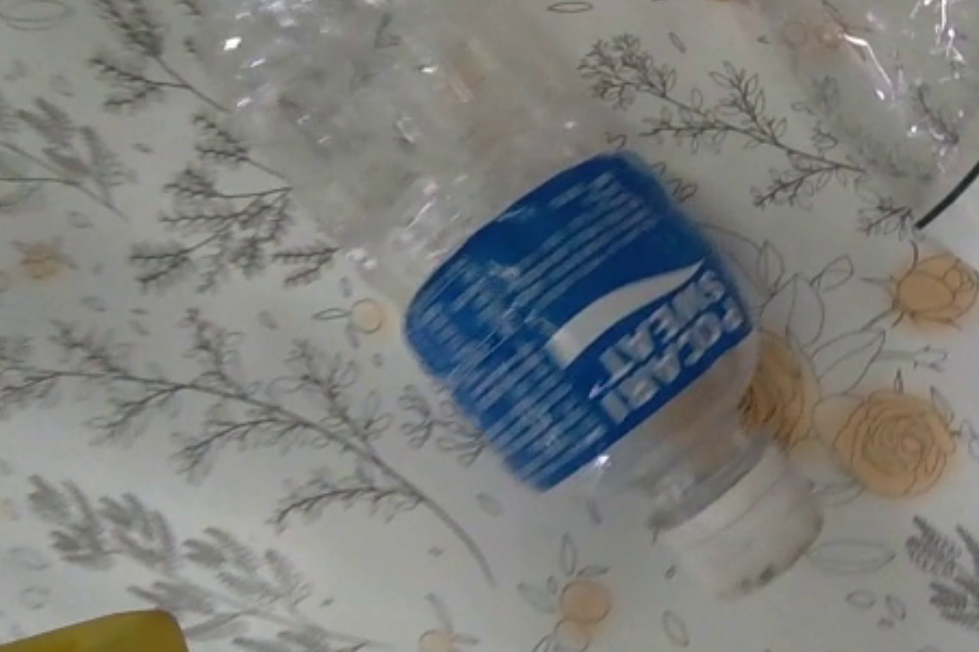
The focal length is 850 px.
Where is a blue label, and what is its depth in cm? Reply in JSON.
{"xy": [586, 305], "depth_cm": 15.4}
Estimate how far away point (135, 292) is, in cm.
23.2
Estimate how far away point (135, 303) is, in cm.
23.2
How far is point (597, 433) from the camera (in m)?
0.15
